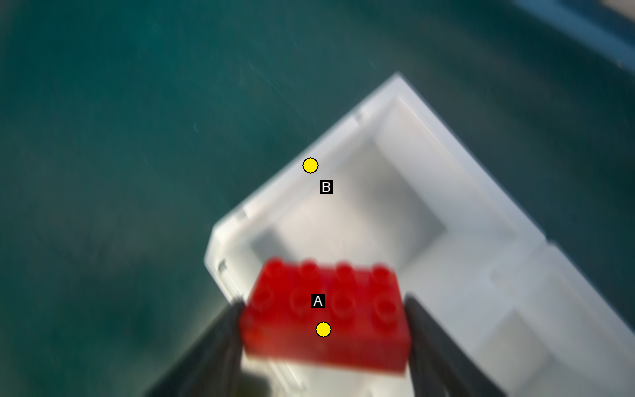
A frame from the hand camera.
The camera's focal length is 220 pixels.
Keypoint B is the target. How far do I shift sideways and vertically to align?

left: 0.5 cm, up: 4.1 cm

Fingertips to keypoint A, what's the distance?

about 1.8 cm

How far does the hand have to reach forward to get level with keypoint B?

about 6.6 cm

